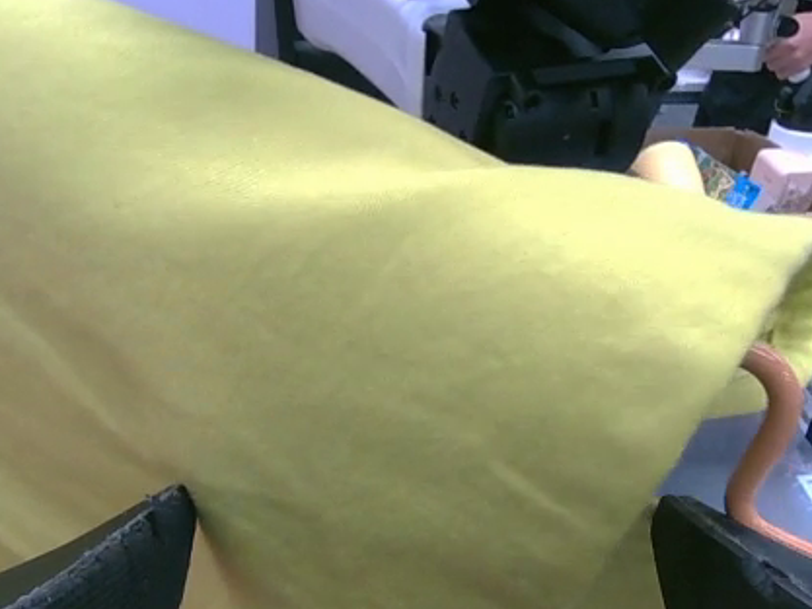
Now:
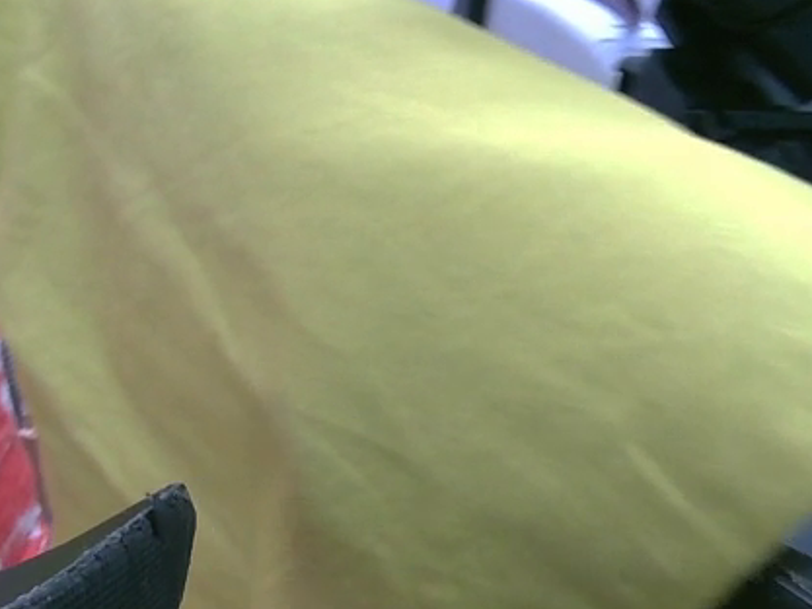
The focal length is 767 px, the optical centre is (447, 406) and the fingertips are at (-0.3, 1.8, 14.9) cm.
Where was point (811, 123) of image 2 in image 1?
[615, 70]
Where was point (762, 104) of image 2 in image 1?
[566, 56]
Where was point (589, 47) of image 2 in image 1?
[394, 8]
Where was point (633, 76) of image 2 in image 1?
[439, 40]
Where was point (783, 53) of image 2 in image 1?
[576, 11]
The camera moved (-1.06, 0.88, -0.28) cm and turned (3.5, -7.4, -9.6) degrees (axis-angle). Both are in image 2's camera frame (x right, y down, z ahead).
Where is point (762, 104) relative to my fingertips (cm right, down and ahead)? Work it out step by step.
In image 1: (566, 56)
Lens distortion: too large to triangulate
Estimated depth ≈ 24.6 cm
Right of the camera = (x − centre x) × depth ÷ focal length = (762 − 447) × 24.6 ÷ 767 = 10.1 cm
Down from the camera = (y − centre y) × depth ÷ focal length = (104 − 406) × 24.6 ÷ 767 = -9.7 cm
Offset = (right, down, depth) − fingertips = (10.1, -9.7, 24.6) − (-0.3, 1.8, 14.9) = (10.4, -11.5, 9.7) cm
Is that point where the fingertips would close? no
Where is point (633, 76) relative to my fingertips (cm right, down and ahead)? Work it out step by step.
In image 1: (439, 40)
Lens distortion: too large to triangulate
Estimated depth ≈ 27.2 cm
Right of the camera = (x − centre x) × depth ÷ focal length = (633 − 447) × 27.2 ÷ 767 = 6.6 cm
Down from the camera = (y − centre y) × depth ÷ focal length = (76 − 406) × 27.2 ÷ 767 = -11.7 cm
Offset = (right, down, depth) − fingertips = (6.6, -11.7, 27.2) − (-0.3, 1.8, 14.9) = (6.9, -13.5, 12.3) cm
Is that point where the fingertips would close? no
